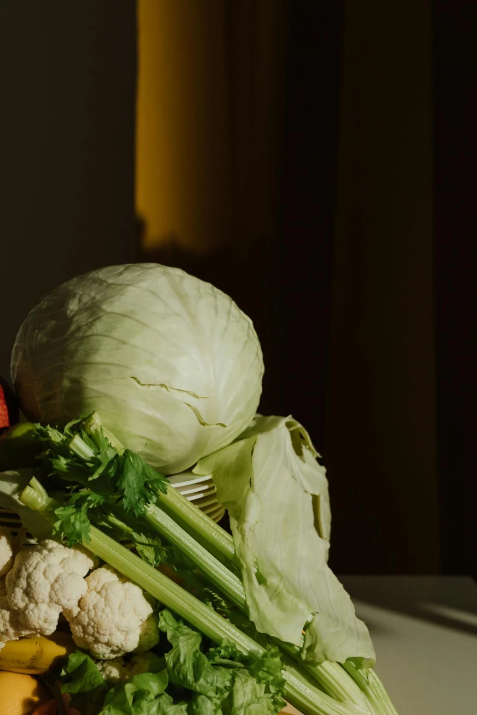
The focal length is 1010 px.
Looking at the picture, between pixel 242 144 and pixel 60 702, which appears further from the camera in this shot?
pixel 242 144

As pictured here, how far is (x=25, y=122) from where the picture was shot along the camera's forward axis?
1.71m

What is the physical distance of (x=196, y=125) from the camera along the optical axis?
1631mm

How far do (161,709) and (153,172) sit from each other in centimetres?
92

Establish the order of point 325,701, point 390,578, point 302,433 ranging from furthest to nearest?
point 390,578 > point 302,433 > point 325,701

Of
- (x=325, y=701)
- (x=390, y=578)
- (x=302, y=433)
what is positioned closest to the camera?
(x=325, y=701)

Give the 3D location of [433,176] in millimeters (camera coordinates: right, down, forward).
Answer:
(319, -296, 1703)

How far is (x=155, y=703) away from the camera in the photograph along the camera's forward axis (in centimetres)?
95

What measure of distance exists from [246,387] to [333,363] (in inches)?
22.6

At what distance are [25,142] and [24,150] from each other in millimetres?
13

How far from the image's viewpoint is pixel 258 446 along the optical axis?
114 centimetres

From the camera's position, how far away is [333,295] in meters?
1.68

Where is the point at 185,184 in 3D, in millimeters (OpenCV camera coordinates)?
(-85, -276, 1639)

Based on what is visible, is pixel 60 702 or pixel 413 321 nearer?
pixel 60 702

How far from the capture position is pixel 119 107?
1741 mm

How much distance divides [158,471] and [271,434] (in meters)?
0.14

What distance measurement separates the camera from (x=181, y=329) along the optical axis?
3.61 feet

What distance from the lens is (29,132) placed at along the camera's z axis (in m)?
1.72

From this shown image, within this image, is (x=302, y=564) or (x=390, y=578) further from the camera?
(x=390, y=578)

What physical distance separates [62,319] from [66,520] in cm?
26

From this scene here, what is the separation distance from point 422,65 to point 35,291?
73 centimetres

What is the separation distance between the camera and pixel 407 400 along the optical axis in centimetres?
170

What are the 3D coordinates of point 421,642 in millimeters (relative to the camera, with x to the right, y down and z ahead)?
(248, 387, 1359)
